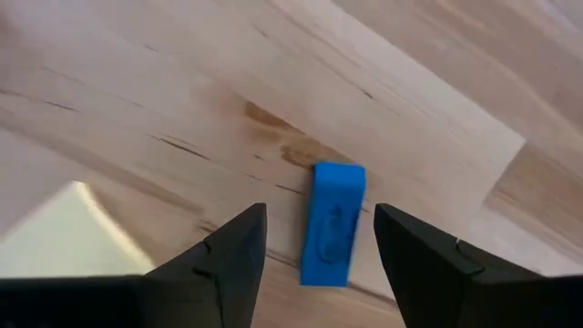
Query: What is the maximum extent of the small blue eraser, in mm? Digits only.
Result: 51
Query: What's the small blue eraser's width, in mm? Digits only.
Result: 20
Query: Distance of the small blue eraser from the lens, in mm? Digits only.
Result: 115
